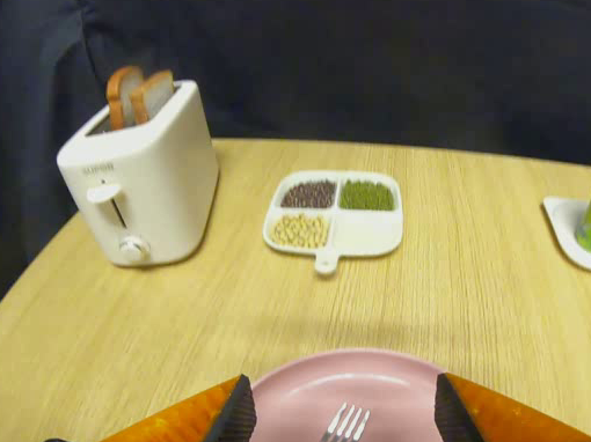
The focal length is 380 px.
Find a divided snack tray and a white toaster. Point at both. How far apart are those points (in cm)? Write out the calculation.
Divided snack tray: pixel (364, 233), depth ≈ 42.7 cm
White toaster: pixel (137, 171), depth ≈ 30.8 cm
Gap in the image plane ≈ 22.2 cm
Depth gap = 42.7 − 30.8 = 11.9 cm
Distance = √(gap in the image plane² + depth gap²) = √(22.2² + 11.9²) = 25.2 cm
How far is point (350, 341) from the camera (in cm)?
32.2
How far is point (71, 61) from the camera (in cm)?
59.4
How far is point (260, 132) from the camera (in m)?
0.773
